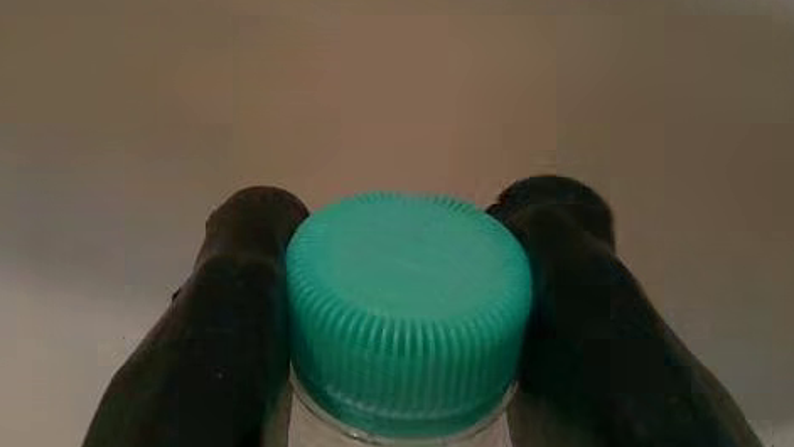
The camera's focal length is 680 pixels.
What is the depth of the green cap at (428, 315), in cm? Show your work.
Physical span ≈ 2.6 cm
Edge pixels: (292, 315), (526, 315)
Apparent span = 526 − 292 = 234 px
Depth = focal length × physical span ÷ apparent span = 680 × 2.6 ÷ 234 = 7.6 cm
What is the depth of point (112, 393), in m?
0.063
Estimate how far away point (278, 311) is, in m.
0.073
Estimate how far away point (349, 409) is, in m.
0.076
